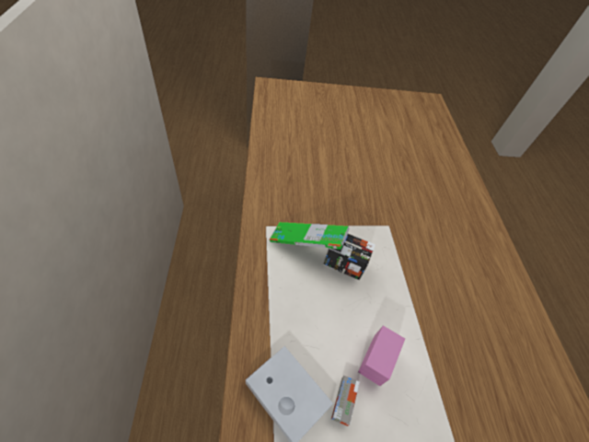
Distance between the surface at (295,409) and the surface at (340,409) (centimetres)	6.9 cm
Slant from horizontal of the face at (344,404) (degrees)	0°
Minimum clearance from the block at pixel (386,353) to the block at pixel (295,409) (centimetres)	7.0 cm
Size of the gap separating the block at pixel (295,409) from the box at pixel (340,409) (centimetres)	0.5 cm
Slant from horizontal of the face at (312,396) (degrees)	0°
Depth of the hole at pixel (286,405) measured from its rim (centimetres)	0.7 cm
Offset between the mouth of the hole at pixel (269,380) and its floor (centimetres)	1.0 cm
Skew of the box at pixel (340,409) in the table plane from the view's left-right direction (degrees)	70°
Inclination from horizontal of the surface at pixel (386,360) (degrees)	0°
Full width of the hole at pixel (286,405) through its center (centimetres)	2.5 cm
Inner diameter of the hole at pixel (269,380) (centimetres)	1.0 cm
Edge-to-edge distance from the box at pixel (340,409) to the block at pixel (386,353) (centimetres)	1.8 cm
